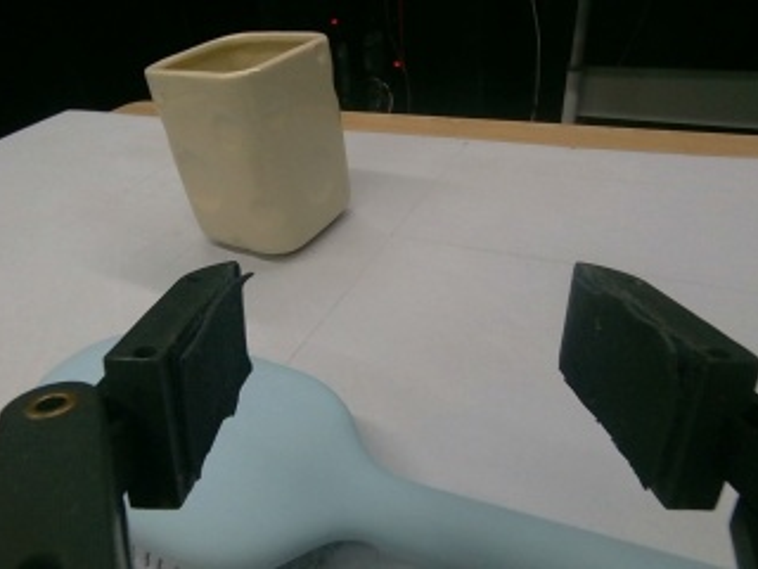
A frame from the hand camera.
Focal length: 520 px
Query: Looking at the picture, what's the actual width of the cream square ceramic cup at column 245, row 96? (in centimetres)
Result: 9.3 cm
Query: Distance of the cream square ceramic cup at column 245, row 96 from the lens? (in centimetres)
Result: The depth is 24.0 cm.
